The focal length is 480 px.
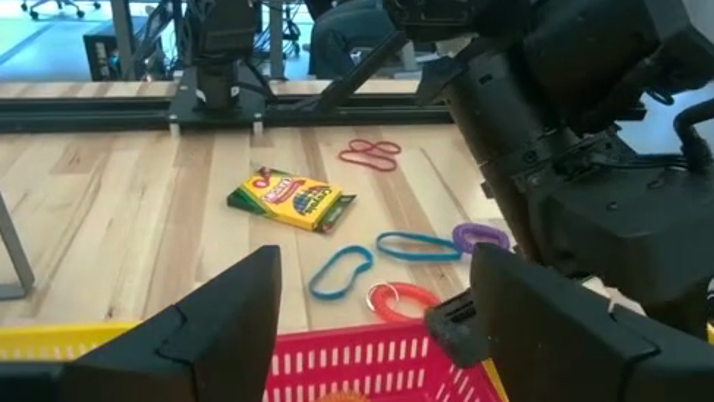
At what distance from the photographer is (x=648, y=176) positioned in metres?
0.204

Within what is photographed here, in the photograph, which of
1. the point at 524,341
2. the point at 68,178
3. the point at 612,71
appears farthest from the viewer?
the point at 68,178

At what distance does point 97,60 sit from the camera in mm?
2267

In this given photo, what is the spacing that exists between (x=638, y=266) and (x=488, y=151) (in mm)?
88

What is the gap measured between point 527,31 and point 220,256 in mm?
306

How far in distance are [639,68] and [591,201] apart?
0.188ft

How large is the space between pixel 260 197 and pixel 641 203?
1.157 ft

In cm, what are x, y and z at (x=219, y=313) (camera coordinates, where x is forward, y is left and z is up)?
(7.0, 2.1, -1.7)

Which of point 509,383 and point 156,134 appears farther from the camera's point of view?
point 156,134

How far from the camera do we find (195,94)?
644 millimetres

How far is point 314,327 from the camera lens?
1.161 ft

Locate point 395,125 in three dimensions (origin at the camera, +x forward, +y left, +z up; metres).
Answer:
(0.674, -0.053, 0.108)

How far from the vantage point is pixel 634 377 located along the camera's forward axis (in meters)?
0.059

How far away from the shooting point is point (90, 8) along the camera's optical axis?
3.832m

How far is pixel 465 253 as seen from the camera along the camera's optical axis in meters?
0.435

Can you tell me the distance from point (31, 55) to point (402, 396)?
151.02 inches

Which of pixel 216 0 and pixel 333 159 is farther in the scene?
pixel 333 159

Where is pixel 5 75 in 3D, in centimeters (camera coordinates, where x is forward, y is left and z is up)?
(280.9, 219.0, 77.8)

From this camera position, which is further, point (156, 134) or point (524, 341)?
point (156, 134)

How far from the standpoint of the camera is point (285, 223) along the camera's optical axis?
46.0 cm

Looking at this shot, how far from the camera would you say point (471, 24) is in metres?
0.223

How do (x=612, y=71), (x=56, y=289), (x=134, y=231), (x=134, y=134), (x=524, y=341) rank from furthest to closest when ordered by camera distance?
(x=134, y=134), (x=134, y=231), (x=56, y=289), (x=612, y=71), (x=524, y=341)

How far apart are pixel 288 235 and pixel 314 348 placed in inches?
7.09
